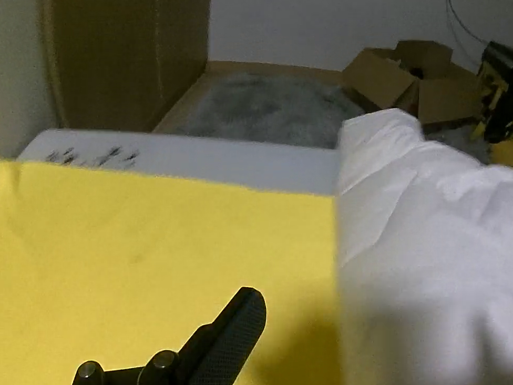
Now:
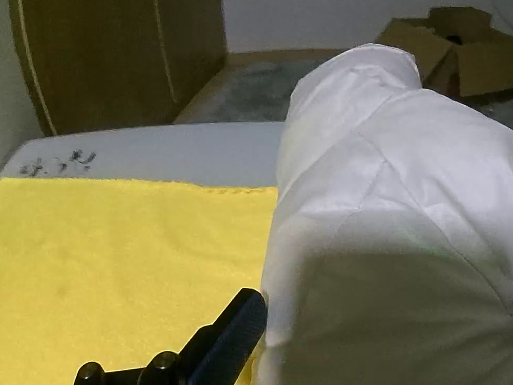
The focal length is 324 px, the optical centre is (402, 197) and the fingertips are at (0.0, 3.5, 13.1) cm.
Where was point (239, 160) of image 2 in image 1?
[270, 171]
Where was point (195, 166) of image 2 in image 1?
[234, 174]
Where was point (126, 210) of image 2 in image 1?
[169, 205]
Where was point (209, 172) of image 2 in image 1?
[249, 177]
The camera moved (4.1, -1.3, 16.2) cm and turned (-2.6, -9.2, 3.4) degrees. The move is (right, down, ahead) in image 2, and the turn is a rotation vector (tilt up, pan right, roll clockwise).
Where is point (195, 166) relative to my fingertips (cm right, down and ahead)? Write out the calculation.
In image 1: (234, 174)
Lens distortion: too large to triangulate
Depth by eye ≈ 27.2 cm
Right of the camera ≈ -20.5 cm
Down from the camera ≈ -3.0 cm
Offset = (right, down, depth) - fingertips = (-20.5, -3.0, 27.2) - (0.0, 3.5, 13.1) = (-20.5, -6.5, 14.1) cm
Is that point where the fingertips would close? no
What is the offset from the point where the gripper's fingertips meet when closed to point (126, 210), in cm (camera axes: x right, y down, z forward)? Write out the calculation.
In image 1: (169, 205)
Lens distortion: too large to triangulate
Depth by eye ≈ 21.3 cm
Right of the camera ≈ -24.9 cm
Down from the camera ≈ 1.2 cm
Offset = (right, down, depth) - fingertips = (-24.9, 1.2, 21.3) - (0.0, 3.5, 13.1) = (-24.9, -2.3, 8.2) cm
Is that point where the fingertips would close? no
